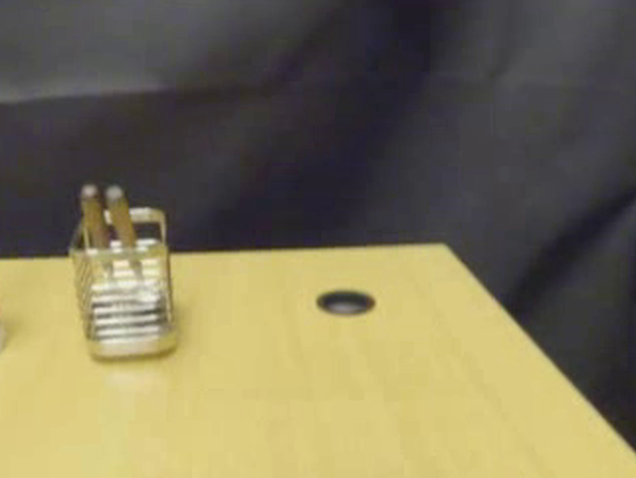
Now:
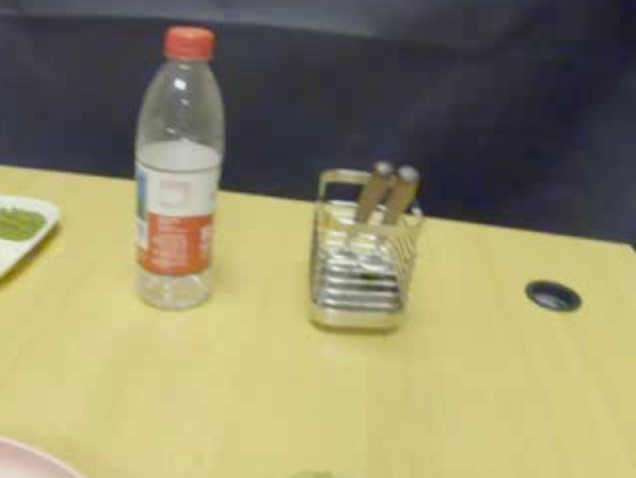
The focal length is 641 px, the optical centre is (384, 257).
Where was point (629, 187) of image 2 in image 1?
[450, 191]
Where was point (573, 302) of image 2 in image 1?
[367, 305]
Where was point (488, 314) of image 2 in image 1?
[273, 328]
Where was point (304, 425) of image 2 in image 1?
[68, 446]
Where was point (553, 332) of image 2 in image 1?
[341, 335]
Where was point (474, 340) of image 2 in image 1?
[254, 353]
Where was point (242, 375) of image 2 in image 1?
[20, 408]
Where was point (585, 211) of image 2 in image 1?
[407, 222]
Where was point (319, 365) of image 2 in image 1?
[97, 392]
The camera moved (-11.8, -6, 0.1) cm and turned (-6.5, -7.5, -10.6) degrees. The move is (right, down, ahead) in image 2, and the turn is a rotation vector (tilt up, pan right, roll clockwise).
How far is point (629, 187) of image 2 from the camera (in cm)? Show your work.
In image 1: (450, 191)
Lens distortion: too large to triangulate
Depth ≈ 86.7 cm
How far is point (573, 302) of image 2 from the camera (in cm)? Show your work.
In image 1: (367, 305)
Lens distortion: too large to triangulate
Depth ≈ 57.0 cm
